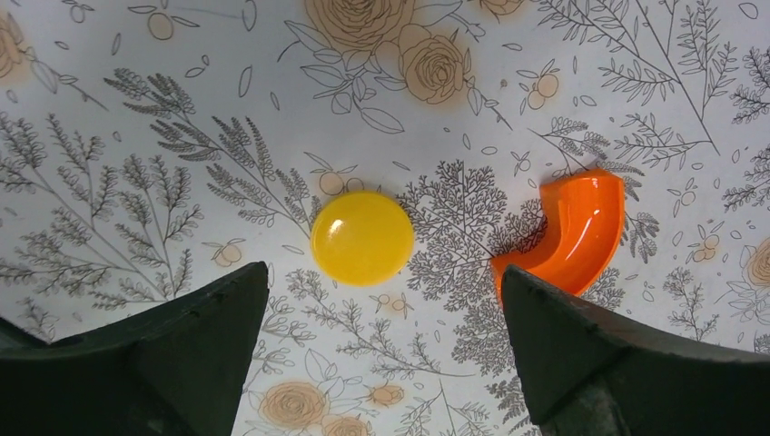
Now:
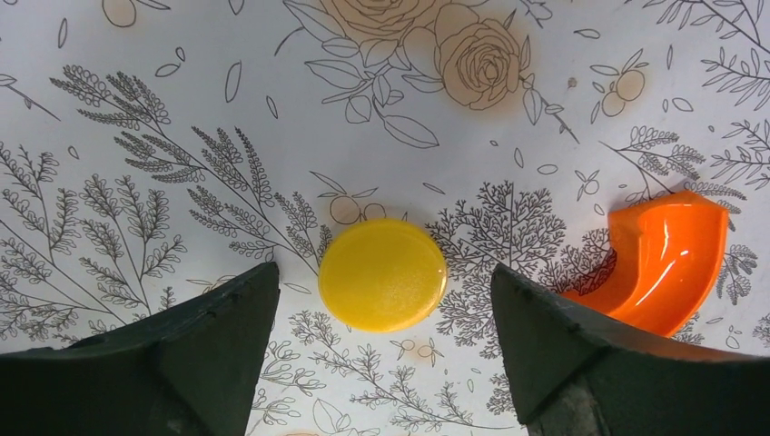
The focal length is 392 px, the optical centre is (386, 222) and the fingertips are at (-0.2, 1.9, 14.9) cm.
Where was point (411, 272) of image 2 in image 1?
[385, 236]
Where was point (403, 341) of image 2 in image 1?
[380, 295]
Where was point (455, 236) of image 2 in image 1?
[419, 205]
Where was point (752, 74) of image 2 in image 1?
[636, 78]
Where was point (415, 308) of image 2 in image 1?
[389, 266]
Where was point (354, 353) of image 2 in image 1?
[339, 307]
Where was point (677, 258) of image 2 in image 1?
[593, 221]
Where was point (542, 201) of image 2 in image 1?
[487, 176]
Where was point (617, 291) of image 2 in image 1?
[549, 250]
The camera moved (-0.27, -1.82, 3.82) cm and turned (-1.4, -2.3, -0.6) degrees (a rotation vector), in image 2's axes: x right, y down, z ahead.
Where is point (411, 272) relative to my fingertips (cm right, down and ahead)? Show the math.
Same point in image 1: (385, 236)
Lens distortion: small
Without the rotation = (385, 236) rotated by (1.4, 2.3, 0.6) degrees = (401, 226)
Parallax in y = 226 - 272 = -46 px
Pixels from centre = 226 - 222 = 4 px
Depth = (focal length · move down - pixels from centre · move ahead) / parallax = (392 · (-1.82) - 4 · 3.82) / (-46) = (-713.44 - 15.28) / (-46) = -728.72 / (-46) = 15.8 cm
Right of the camera = (x - centre x) · depth / focal length = (411 - 386) · 15.8 / 392 = 1.0 cm
Down from the camera = (y - centre y) · depth / focal length = (272 - 222) · 15.8 / 392 = 2.0 cm
Offset = (right, down, depth) - fingertips = (1.0, 2.0, 15.8) - (-0.2, 1.9, 14.9) = (1.2, 0.1, 0.9) cm
Would the fingertips close on that exact spot? yes
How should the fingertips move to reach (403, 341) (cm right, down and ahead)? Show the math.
Same point in image 1: (380, 295)
Lens distortion: small
Without the rotation = (380, 295) rotated by (1.4, 2.3, 0.6) degrees = (395, 285)
Parallax in y = 285 - 341 = -56 px
Pixels from centre = 285 - 222 = 63 px
Depth = (focal length · move down - pixels from centre · move ahead) / parallax = (392 · (-1.82) - 63 · 3.82) / (-56) = (-713.44 - 240.66) / (-56) = -954.1 / (-56) = 17.0 cm
Right of the camera = (x - centre x) · depth / focal length = (403 - 386) · 17.0 / 392 = 0.7 cm
Down from the camera = (y - centre y) · depth / focal length = (341 - 222) · 17.0 / 392 = 5.2 cm
Offset = (right, down, depth) - fingertips = (0.7, 5.2, 17.0) - (-0.2, 1.9, 14.9) = (0.9, 3.3, 2.1) cm
Would the fingertips close on that exact spot? no
